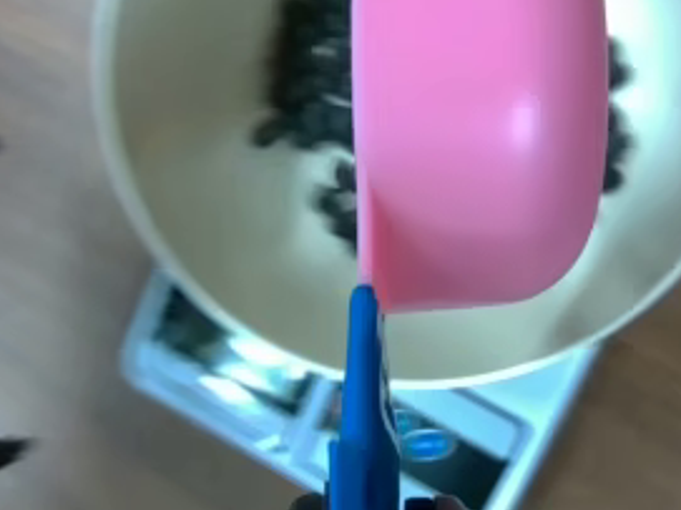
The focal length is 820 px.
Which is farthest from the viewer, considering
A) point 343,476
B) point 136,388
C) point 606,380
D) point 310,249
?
point 136,388

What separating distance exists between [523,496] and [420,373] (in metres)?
0.12

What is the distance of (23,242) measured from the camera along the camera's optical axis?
353 mm

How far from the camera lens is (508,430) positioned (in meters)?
0.27

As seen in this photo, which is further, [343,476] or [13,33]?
[13,33]

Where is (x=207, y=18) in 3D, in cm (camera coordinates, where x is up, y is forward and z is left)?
(7.2, 25.1, 4.0)

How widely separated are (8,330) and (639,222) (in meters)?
0.27

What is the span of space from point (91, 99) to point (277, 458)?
0.17 m

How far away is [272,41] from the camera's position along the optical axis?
0.868 feet

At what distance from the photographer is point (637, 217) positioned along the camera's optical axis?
8.92 inches

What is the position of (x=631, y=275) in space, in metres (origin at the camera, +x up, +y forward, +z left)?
(-0.005, 0.198, -0.072)

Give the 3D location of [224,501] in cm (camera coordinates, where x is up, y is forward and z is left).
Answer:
(-9.8, 32.9, 4.5)

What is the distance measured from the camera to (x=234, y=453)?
0.33m

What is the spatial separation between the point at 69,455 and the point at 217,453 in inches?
2.69

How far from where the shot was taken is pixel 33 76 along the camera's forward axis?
349 millimetres

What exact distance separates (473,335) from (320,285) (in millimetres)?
59

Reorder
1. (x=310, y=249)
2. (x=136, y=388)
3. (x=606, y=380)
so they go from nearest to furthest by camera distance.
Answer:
(x=310, y=249) < (x=606, y=380) < (x=136, y=388)

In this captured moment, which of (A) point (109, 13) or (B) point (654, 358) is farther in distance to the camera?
(B) point (654, 358)

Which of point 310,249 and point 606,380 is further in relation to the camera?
point 606,380

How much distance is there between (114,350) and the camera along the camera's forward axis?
342mm

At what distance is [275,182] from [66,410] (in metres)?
0.15

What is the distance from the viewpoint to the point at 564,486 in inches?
11.40

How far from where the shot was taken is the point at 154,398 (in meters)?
0.34
